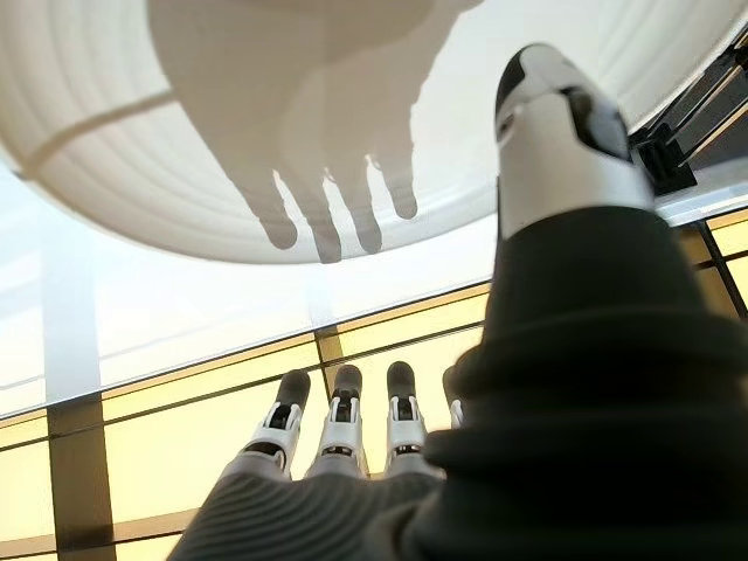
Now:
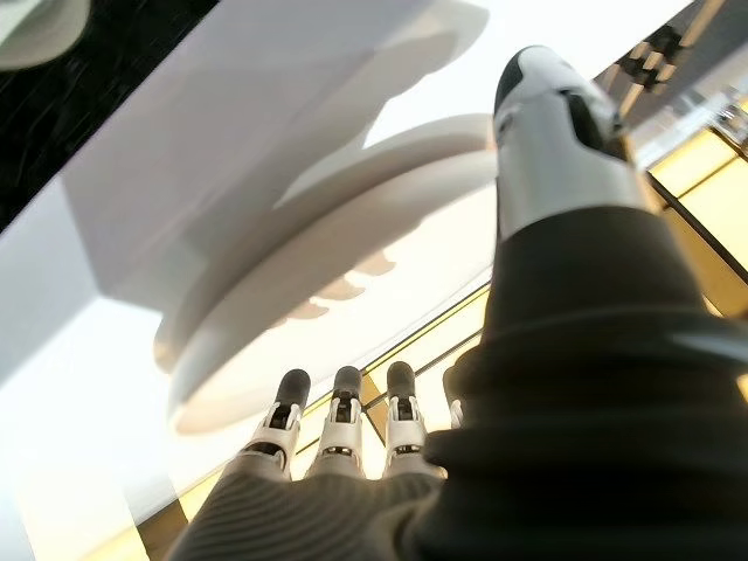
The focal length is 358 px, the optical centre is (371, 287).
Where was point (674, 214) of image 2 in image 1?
[715, 272]
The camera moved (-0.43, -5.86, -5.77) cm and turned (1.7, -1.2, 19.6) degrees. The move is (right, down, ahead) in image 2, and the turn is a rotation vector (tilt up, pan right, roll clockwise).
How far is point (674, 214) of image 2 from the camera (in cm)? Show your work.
Same point in image 1: (715, 272)
Lens distortion: small
Without the rotation = (715, 272) rotated by (-1.7, 1.2, -19.6) degrees = (704, 165)
Parallax in y = 165 - 214 = -49 px
Pixels from centre = 165 - 287 = -122 px
Depth = (focal length * move down - pixels from centre * move ahead) / parallax = (358 * (-5.86) - (-122) * (-5.77)) / (-49) = (-2097.88 - 703.94) / (-49) = -2801.82 / (-49) = 57.2 cm
